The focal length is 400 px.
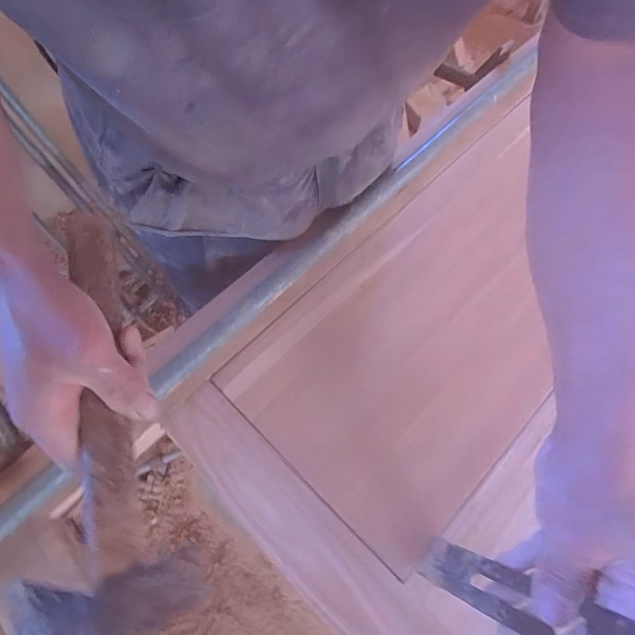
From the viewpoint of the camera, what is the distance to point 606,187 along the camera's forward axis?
0.252 meters

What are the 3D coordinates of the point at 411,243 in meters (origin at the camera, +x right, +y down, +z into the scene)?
(0.120, -0.094, 0.534)

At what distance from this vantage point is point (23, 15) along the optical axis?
0.651 ft

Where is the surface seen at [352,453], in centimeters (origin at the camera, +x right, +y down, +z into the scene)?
(3.4, 13.7, 40.2)

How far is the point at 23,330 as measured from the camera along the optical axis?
210mm

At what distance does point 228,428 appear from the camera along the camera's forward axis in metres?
0.426

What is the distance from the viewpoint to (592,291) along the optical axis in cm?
26.3

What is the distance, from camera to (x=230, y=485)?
0.394 meters

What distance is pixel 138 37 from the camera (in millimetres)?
222

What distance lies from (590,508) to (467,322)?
264 millimetres

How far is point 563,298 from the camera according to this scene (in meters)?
0.276

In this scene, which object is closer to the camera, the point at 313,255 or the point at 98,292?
the point at 98,292

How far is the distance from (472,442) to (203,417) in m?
0.283

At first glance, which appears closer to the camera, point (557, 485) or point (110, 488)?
point (110, 488)

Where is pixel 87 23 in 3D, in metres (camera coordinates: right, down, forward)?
(-0.122, -0.155, 0.209)

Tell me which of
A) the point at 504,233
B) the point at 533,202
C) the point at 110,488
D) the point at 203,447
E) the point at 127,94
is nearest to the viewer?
the point at 110,488

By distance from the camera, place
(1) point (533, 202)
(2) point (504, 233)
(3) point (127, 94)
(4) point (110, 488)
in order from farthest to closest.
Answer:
(2) point (504, 233) > (1) point (533, 202) > (3) point (127, 94) > (4) point (110, 488)

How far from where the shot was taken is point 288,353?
460mm

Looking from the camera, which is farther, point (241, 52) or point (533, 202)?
point (533, 202)

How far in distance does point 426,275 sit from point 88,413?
40.5 centimetres

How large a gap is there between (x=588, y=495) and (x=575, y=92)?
0.241m

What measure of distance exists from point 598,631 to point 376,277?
365 millimetres

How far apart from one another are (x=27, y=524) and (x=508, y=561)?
435mm
